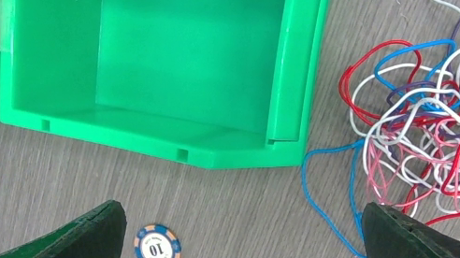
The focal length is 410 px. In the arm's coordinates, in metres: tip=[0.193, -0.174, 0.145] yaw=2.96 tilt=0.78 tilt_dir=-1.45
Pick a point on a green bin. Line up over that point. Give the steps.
Green bin: at (165, 23)
Where the gripper would land: (297, 168)
Error right in the image ≈ -0.102 m
Error up in the image ≈ 0.095 m
Image right, in the arm's axes = (cos(yaw), sin(yaw)) = (cos(2.96), sin(2.96)) = (-0.984, 0.181)
Image up, in the arm's axes = (-sin(yaw), cos(yaw)) = (-0.181, -0.984)
Move = error right × image right + error up × image up = -0.102 × (-0.984, 0.181) + 0.095 × (-0.181, -0.984) = (0.083, -0.112) m
Target = tip + move = (0.193, -0.174) + (0.083, -0.112) = (0.276, -0.286) m
Length of the move = √(0.083² + (-0.112)²) = 0.139 m
Lined up before the move (within 0.02 m)? 0.139 ≥ 0.02, so no
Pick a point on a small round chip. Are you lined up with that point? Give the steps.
Small round chip: at (156, 243)
Where the gripper would land: (297, 168)
Error right in the image ≈ -0.116 m
Error up in the image ≈ -0.069 m
Image right, in the arm's axes = (cos(yaw), sin(yaw)) = (cos(2.96), sin(2.96)) = (-0.984, 0.181)
Image up, in the arm's axes = (-sin(yaw), cos(yaw)) = (-0.181, -0.984)
Move = error right × image right + error up × image up = -0.116 × (-0.984, 0.181) + (-0.069) × (-0.181, -0.984) = (0.127, 0.047) m
Target = tip + move = (0.193, -0.174) + (0.127, 0.047) = (0.320, -0.127) m
Length of the move = √(0.127² + 0.047²) = 0.135 m
Lined up (within 0.02 m)? 0.135 ≥ 0.02, so no
